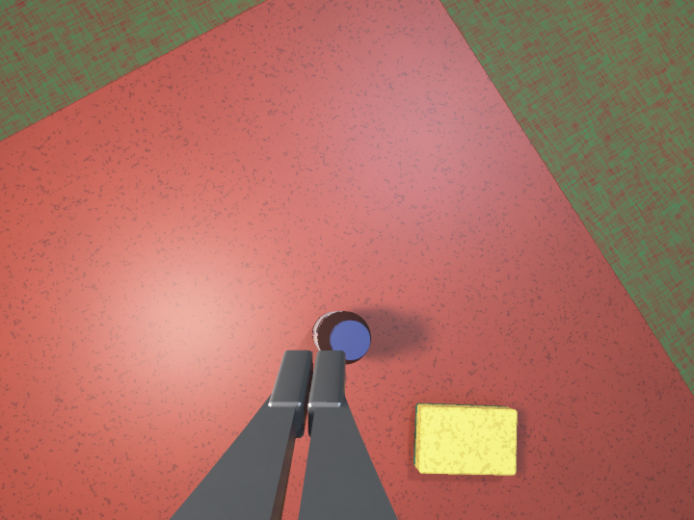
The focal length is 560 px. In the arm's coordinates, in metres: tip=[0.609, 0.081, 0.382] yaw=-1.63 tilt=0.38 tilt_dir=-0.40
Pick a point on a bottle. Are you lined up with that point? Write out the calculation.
Bottle: at (342, 334)
Going straight down, the gripper lands at: (290, 325)
Gap right in the image ≈ 0.038 m
Gap up in the image ≈ -0.004 m
Image right, in the arm's axes = (cos(yaw), sin(yaw)) = (cos(-1.63), sin(-1.63)) = (-0.059, -0.998)
Image up, in the arm's axes = (-sin(yaw), cos(yaw)) = (0.998, -0.059)
Move = gap right · image right + gap up · image up = 0.038 · (-0.059, -0.998) + (-0.004) · (0.998, -0.059) = (-0.006, -0.038) m
New position = tip + move = (0.609, 0.081) + (-0.006, -0.038) = (0.603, 0.043) m
Distance to move = √((-0.006)² + (-0.038)²) = 0.038 m
Lined up (within 0.02 m)? 0.038 ≥ 0.02, so no
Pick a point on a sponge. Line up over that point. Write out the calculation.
Sponge: at (465, 439)
Going straight down, the gripper lands at: (290, 325)
Gap right in the image ≈ 0.170 m
Gap up in the image ≈ -0.108 m
Image right, in the arm's axes = (cos(yaw), sin(yaw)) = (cos(-1.63), sin(-1.63)) = (-0.059, -0.998)
Image up, in the arm's axes = (-sin(yaw), cos(yaw)) = (0.998, -0.059)
Move = gap right · image right + gap up · image up = 0.170 · (-0.059, -0.998) + (-0.108) · (0.998, -0.059) = (-0.118, -0.163) m
New position = tip + move = (0.609, 0.081) + (-0.118, -0.163) = (0.491, -0.082) m
Distance to move = √((-0.118)² + (-0.163)²) = 0.201 m
Lined up before moving (within 0.02 m)? 0.201 ≥ 0.02, so no
